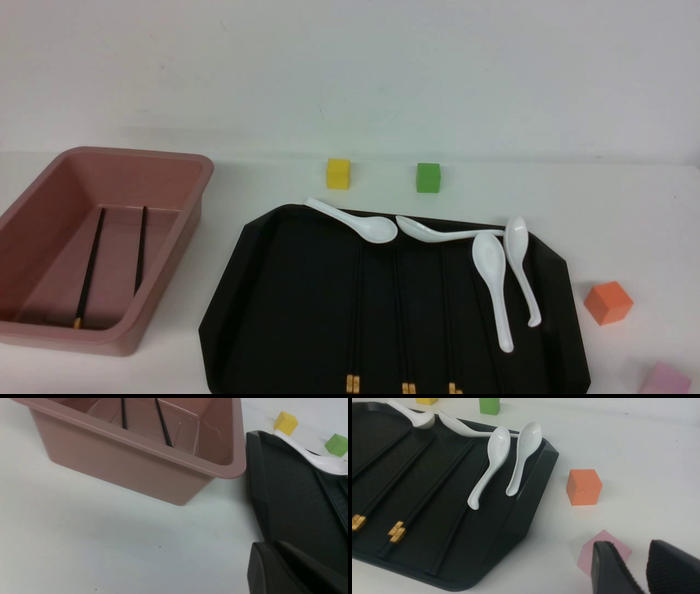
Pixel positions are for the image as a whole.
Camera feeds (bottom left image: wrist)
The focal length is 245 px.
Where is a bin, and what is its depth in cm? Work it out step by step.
Location: (122, 463)
Edges: (46, 451), (244, 451)
Span in pixels = 244 − 46 = 198 px
Actual span ≈ 19.8 cm
Distance from the camera = focal length × actual span / span in pixels = 245 × 19.8 / 198 = 24.5 cm
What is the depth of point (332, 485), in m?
0.443
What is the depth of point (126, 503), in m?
0.268
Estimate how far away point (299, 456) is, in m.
0.483
